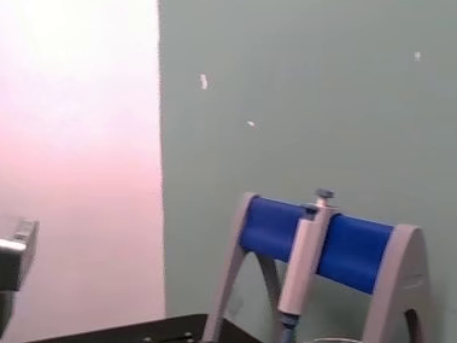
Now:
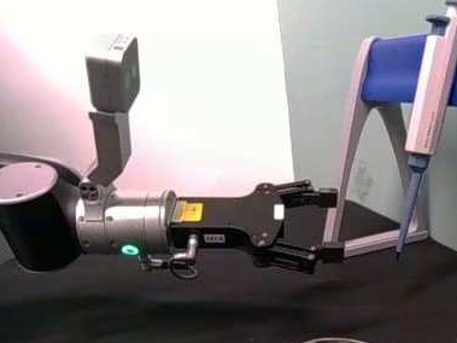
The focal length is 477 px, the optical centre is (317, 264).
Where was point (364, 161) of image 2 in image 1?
[237, 283]
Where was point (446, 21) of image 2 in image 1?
[316, 210]
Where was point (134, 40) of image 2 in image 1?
[35, 224]
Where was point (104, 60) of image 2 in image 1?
[5, 249]
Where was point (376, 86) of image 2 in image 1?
[254, 238]
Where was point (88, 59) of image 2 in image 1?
out of view
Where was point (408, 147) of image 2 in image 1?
[281, 307]
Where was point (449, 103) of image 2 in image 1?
[316, 273]
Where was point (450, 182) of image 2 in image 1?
[315, 319]
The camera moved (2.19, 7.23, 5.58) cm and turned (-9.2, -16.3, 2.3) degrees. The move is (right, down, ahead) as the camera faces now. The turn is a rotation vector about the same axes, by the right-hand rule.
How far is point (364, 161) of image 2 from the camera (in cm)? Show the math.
In image 1: (237, 283)
Lens distortion: small
With the camera's turn undone = (237, 283) rotated by (9.2, 16.3, -2.3) degrees = (373, 206)
Parallax in y = 206 - 161 = 45 px
Pixels from centre = 206 - 264 = -58 px
Depth = (focal length * move down - pixels from centre * move ahead) / parallax = (477 * 7.23 - (-58) * 5.58) / 45 = (3448.71 - (-323.64)) / 45 = 3772.35 / 45 = 83.8 cm
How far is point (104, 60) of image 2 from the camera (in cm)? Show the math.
In image 1: (5, 249)
Lens distortion: small
With the camera's turn undone = (5, 249) rotated by (9.2, 16.3, -2.3) degrees = (168, 186)
Parallax in y = 186 - 60 = 126 px
Pixels from centre = 186 - 264 = -78 px
Depth = (focal length * move down - pixels from centre * move ahead) / parallax = (477 * 7.23 - (-78) * 5.58) / 126 = (3448.71 - (-435.24)) / 126 = 3883.95 / 126 = 30.8 cm
